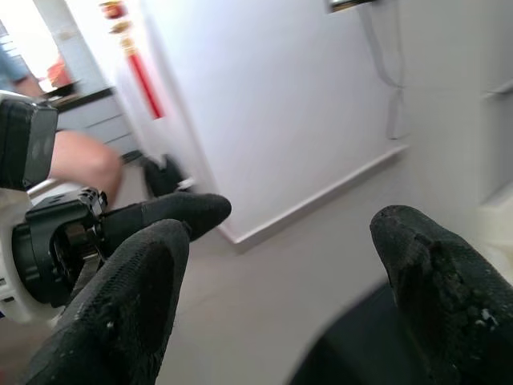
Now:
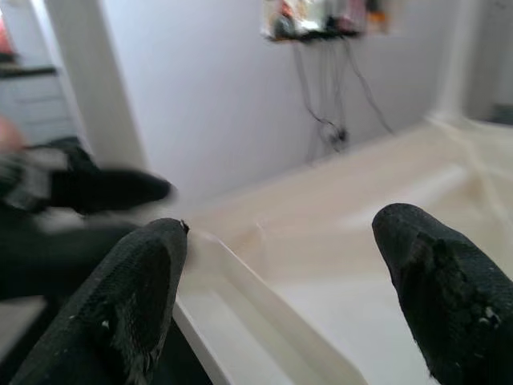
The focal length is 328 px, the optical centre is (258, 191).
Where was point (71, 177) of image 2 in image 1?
moved
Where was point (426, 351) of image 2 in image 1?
on the gripper
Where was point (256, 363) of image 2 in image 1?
out of view
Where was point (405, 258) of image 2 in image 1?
on the gripper
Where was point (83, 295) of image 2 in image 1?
on the gripper
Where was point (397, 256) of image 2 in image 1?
on the gripper
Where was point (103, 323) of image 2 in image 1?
on the gripper
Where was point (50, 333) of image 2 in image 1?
on the gripper
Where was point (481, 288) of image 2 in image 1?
on the gripper
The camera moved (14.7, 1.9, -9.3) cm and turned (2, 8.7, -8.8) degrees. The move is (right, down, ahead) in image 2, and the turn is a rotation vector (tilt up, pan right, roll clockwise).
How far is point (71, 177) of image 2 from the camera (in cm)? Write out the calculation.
In image 1: it moved, so can't triangulate
Estimated depth ≈ 20.7 cm
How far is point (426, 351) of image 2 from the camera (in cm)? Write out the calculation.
In image 1: it moves with the camera, so can't triangulate
Estimated depth ≈ 7.4 cm
